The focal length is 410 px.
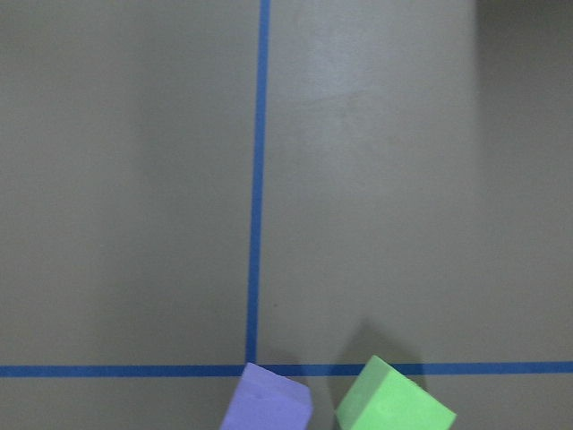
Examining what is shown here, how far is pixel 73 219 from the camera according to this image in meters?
0.39

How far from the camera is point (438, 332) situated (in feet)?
1.23

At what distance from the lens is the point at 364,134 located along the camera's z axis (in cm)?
40.4

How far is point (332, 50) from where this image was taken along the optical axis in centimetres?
41.7

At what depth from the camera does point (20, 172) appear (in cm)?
39.5

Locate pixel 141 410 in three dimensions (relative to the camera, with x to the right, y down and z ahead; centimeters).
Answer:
(-12.8, 17.4, 36.4)

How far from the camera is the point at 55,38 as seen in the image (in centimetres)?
41.5

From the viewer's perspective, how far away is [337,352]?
371 mm

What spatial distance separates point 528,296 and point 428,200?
126 mm

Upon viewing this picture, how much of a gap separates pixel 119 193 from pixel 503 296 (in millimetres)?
371

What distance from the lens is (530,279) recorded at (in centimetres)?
38.2

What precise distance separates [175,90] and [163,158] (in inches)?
2.72

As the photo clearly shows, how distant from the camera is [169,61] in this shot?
0.41 m

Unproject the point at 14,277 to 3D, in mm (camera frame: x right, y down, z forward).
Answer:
(-251, 59, 380)

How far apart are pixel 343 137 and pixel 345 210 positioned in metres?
0.07

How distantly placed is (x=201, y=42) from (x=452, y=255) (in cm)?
32.1

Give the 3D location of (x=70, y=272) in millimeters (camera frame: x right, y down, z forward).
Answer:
(-200, 55, 382)

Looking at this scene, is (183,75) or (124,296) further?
(183,75)

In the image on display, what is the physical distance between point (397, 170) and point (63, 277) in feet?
1.08

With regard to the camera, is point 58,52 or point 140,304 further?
point 58,52
